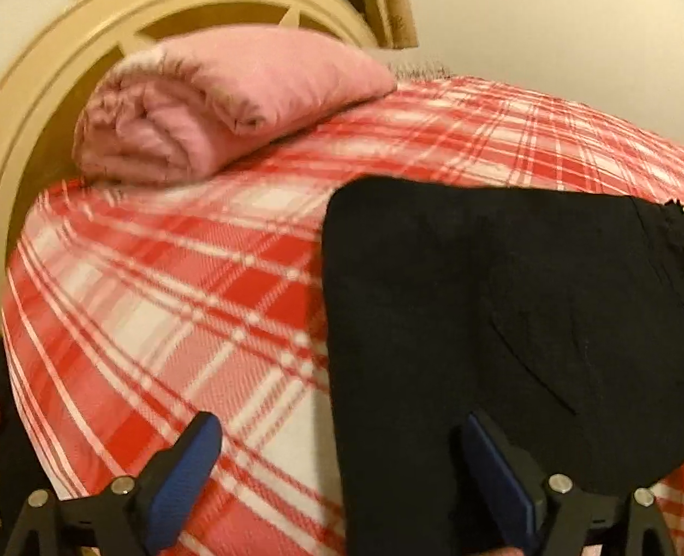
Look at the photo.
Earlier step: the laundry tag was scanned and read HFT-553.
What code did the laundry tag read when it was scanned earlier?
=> HFT-553
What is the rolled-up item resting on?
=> the red and white plaid cloth
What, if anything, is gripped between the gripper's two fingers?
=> nothing
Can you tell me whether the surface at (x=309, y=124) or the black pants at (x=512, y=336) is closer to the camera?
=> The black pants at (x=512, y=336).
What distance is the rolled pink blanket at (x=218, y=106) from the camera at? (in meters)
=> ~0.338 m.
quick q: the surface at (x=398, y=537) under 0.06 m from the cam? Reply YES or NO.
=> NO.
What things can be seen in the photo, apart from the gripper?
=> rolled pink bedding, red and white plaid cloth, black fabric item, curved headboard, wall
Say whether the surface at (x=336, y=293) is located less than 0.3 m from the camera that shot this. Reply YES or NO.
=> YES.
